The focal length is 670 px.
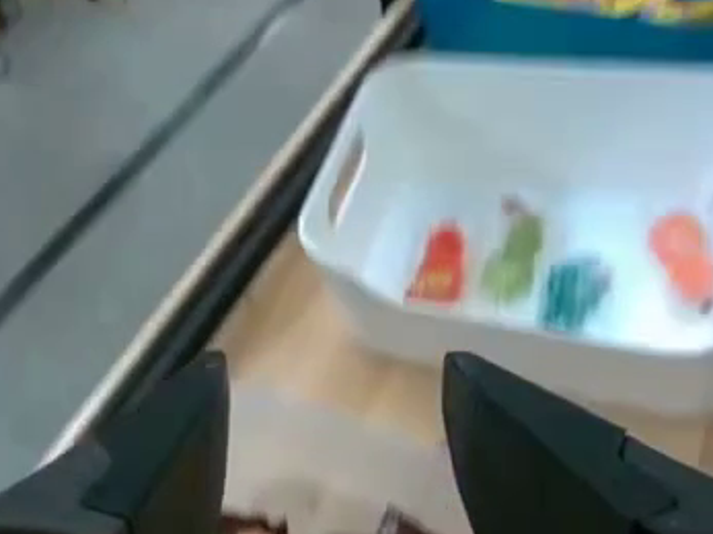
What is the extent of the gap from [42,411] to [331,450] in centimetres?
130.0

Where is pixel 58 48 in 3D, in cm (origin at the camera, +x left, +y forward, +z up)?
(109.5, 232.0, 80.4)

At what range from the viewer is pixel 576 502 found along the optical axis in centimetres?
7.0

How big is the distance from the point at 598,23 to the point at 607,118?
0.247 feet

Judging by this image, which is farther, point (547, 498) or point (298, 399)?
point (298, 399)

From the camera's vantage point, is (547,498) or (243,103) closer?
(547,498)

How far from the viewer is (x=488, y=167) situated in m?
0.383

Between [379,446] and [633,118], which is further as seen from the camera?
[633,118]

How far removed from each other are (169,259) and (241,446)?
1.343 metres

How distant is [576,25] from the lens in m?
0.390

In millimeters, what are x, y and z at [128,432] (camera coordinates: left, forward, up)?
(26, 73, -19)

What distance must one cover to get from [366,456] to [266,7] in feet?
7.410

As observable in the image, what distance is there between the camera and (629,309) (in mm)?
333

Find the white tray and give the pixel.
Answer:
(580, 239)

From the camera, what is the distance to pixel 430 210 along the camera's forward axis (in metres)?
0.387

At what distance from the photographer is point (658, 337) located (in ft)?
1.056

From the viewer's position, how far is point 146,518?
0.061 meters

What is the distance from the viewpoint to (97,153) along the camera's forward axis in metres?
1.906
